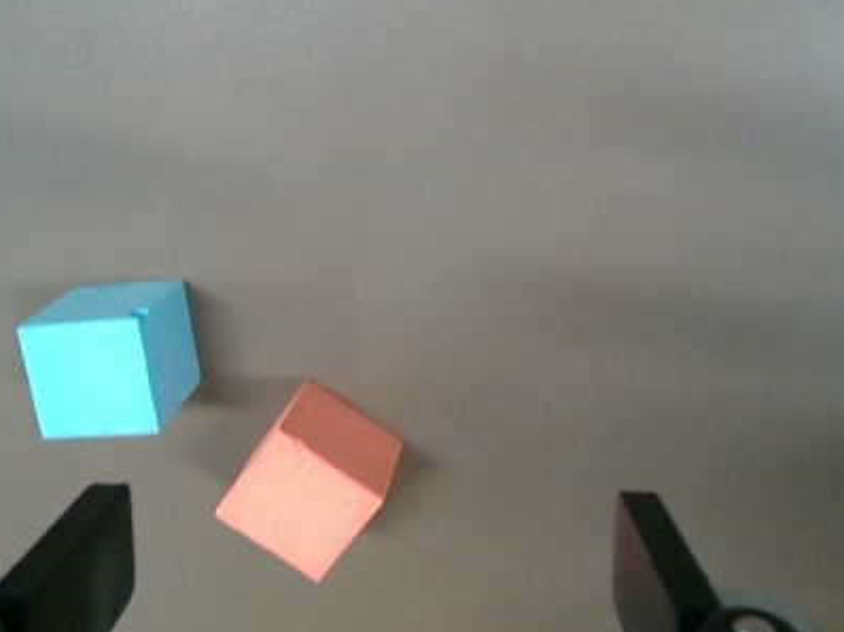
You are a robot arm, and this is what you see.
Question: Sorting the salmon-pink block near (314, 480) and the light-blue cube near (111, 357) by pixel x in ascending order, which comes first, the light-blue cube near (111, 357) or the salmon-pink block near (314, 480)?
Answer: the light-blue cube

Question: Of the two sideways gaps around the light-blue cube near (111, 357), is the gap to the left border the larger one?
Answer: no

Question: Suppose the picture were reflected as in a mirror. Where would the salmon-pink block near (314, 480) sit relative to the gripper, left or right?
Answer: right

